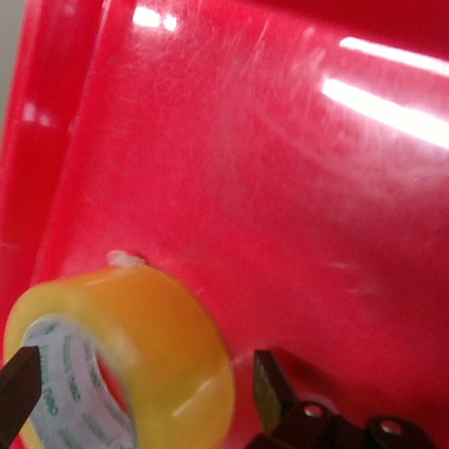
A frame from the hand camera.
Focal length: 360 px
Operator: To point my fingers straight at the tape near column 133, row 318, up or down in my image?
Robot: Up.
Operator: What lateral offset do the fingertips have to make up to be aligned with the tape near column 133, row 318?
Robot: Left by 6 millimeters.
